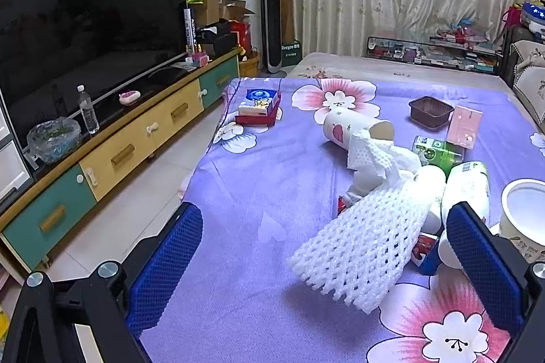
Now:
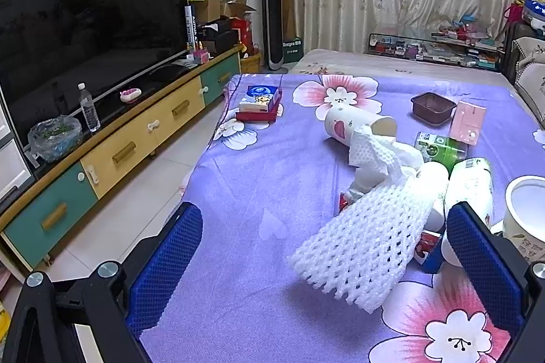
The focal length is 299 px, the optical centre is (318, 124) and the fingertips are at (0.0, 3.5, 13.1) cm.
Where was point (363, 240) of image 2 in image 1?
[361, 242]
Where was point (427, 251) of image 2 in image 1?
[425, 253]
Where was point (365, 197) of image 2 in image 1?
[363, 200]
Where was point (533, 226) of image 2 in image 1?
[529, 229]
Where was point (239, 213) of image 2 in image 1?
[239, 216]
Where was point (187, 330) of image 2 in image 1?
[188, 331]
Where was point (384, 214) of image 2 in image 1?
[381, 217]
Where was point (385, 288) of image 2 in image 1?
[382, 290]
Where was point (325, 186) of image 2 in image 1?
[324, 190]
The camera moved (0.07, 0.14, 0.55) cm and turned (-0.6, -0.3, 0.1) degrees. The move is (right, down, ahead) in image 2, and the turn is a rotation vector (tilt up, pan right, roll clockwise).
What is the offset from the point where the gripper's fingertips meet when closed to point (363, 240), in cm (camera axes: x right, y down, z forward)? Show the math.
Same point in image 1: (361, 242)
Lens distortion: small
Corrected for the turn = (361, 242) rotated by (0.6, 0.3, -0.1) degrees = (363, 238)
Shift in y = 238 − 240 = -2 px, too small to triangulate
Estimated depth ≈ 25.1 cm
Right of the camera ≈ 4.0 cm
Down from the camera ≈ 10.3 cm
Offset = (right, down, depth) − fingertips = (4.0, 10.3, 25.1) − (0.0, 3.5, 13.1) = (4.0, 6.8, 12.0) cm
Would closing now pinch that exact spot? no
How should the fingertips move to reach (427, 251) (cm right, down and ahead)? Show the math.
Same point in image 1: (425, 253)
Lens distortion: too large to triangulate
Estimated depth ≈ 28.8 cm
Right of the camera ≈ 11.9 cm
Down from the camera ≈ 13.8 cm
Offset = (right, down, depth) − fingertips = (11.9, 13.8, 28.8) − (0.0, 3.5, 13.1) = (11.9, 10.3, 15.7) cm
Would closing now pinch that exact spot? no
